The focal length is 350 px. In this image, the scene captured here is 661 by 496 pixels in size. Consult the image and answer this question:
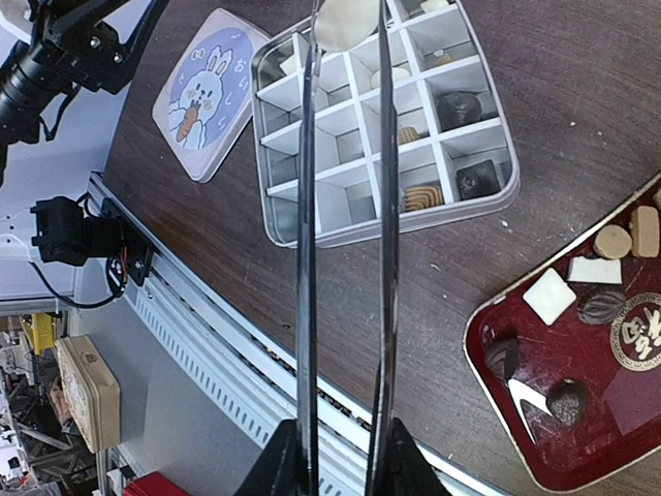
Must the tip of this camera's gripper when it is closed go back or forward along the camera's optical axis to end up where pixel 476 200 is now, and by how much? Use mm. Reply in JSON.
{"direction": "forward", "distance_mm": 93}

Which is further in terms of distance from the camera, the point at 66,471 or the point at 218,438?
the point at 66,471

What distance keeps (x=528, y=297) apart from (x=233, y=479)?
0.401 metres

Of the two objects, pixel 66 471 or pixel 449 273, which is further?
pixel 66 471

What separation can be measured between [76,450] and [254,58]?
11.696ft

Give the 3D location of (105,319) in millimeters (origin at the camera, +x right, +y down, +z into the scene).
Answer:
(-414, 134, 529)

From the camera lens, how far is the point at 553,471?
193mm

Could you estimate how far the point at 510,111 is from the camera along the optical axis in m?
0.223

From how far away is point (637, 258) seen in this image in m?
0.175

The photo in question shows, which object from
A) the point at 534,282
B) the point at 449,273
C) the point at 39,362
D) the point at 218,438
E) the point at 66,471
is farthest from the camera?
the point at 39,362

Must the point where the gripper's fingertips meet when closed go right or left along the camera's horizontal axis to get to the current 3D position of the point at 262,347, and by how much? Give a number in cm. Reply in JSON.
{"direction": "left", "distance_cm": 7.7}

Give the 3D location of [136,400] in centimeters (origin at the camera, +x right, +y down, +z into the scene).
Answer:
(-33.1, 25.8, 48.0)

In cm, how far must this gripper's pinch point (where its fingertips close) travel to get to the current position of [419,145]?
17.1

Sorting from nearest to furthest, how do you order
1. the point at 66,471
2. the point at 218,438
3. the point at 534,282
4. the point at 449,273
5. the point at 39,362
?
the point at 534,282
the point at 449,273
the point at 218,438
the point at 66,471
the point at 39,362

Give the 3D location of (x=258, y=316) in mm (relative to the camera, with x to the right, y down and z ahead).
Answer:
(-77, 72, 341)

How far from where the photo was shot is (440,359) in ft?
0.818

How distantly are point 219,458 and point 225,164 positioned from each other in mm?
363

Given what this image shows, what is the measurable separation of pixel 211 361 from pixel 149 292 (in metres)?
0.147

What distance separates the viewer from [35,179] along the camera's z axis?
19.11 inches

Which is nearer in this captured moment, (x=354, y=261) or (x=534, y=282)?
(x=534, y=282)

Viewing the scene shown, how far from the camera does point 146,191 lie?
17.97 inches

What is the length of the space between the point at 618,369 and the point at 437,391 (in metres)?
0.140

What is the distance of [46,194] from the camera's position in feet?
1.716

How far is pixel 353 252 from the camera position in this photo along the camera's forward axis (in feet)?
0.943

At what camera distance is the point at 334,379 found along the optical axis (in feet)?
0.973

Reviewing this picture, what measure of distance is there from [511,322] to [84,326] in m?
0.764

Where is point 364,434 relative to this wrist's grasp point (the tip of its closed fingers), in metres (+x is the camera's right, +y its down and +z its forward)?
(0.023, 0.113, 0.188)
